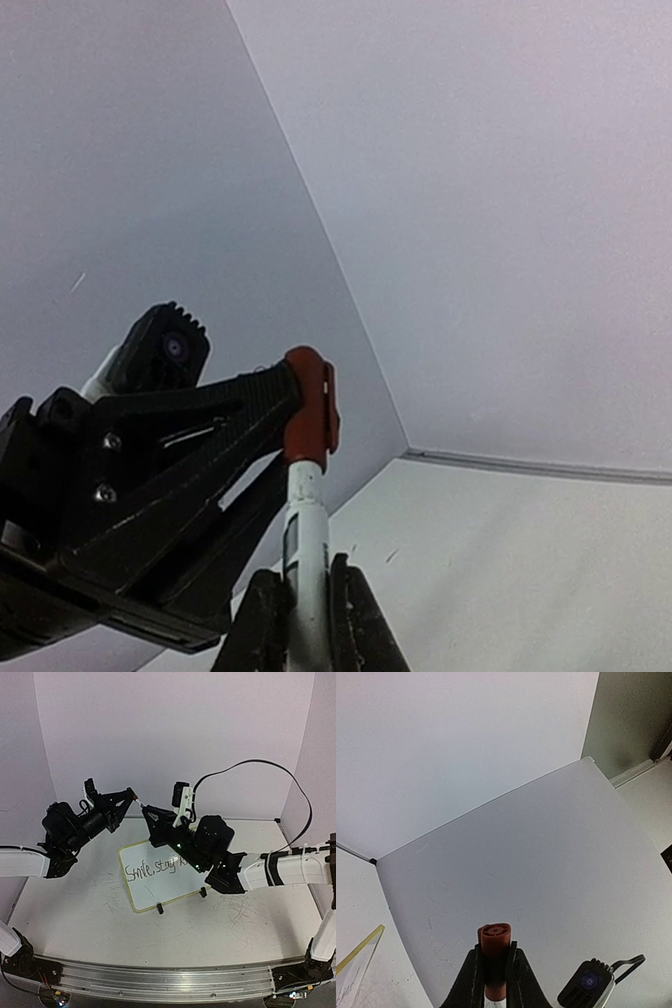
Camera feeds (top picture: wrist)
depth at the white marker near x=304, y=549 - 9.2 cm
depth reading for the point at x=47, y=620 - 14.3 cm
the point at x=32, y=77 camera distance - 49.5 cm
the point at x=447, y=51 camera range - 50.0 cm
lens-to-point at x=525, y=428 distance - 66.6 cm
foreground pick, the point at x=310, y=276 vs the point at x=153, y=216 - the point at x=153, y=216
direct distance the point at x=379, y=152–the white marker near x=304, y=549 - 61.3 cm
